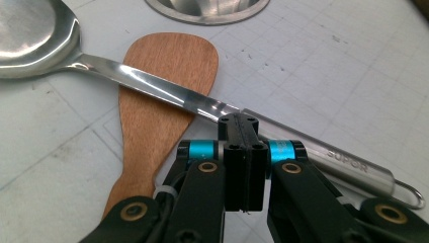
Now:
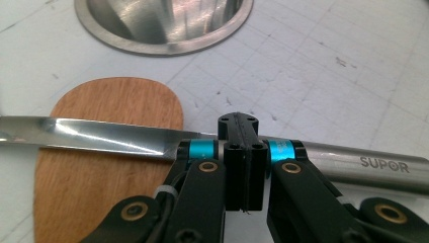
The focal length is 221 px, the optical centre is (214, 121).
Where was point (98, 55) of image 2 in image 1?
[157, 21]
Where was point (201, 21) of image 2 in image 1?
[230, 4]
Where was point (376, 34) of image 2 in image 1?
[366, 23]
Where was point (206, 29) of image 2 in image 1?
[234, 10]
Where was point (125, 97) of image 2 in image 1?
[178, 45]
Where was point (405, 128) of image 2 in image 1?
[380, 83]
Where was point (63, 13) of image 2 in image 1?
out of view
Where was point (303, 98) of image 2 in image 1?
[304, 59]
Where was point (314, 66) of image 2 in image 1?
[314, 39]
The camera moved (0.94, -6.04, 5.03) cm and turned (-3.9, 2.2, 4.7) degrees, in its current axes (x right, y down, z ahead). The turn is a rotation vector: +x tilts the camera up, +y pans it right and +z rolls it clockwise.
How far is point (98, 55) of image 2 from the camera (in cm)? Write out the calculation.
Match in image 1: (157, 21)
Lens distortion: small
Without the rotation = (157, 21) rotated by (3.9, -2.2, -4.7) degrees = (137, 7)
Disparity in y = 7 - 55 = -48 px
Pixels from centre = 7 - 121 = -114 px
Depth = (focal length * move down - pixels from centre * move ahead) / disparity = (221 * (-6.04) - (-114) * 5.03) / (-48) = (-1334.84 - (-573.42)) / (-48) = -761.42 / (-48) = 15.9 cm
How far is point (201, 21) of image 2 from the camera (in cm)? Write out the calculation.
Match in image 1: (230, 4)
Lens distortion: small
Without the rotation = (230, 4) rotated by (3.9, -2.2, -4.7) degrees = (211, -16)
Disparity in y = -16 - 21 = -37 px
Pixels from centre = -16 - 121 = -137 px
Depth = (focal length * move down - pixels from centre * move ahead) / disparity = (221 * (-6.04) - (-137) * 5.03) / (-37) = (-1334.84 - (-689.11)) / (-37) = -645.73 / (-37) = 17.5 cm
